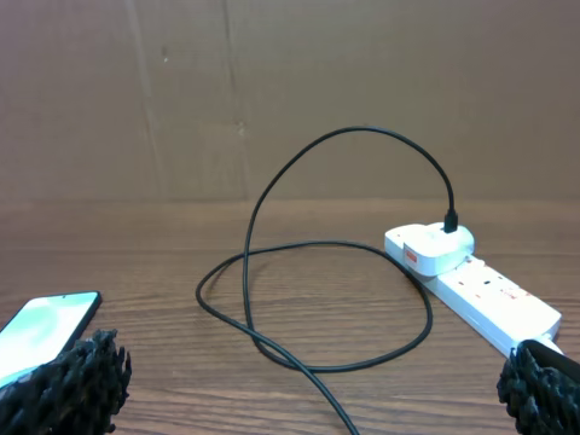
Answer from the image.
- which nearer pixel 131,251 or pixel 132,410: Pixel 132,410.
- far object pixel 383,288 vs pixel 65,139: Pixel 65,139.
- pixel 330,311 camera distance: 38.6 cm.
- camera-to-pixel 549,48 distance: 49.4 cm.
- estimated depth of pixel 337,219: 56.6 cm.
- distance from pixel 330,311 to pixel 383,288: 6.6 cm.
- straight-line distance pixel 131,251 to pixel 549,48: 61.9 cm.
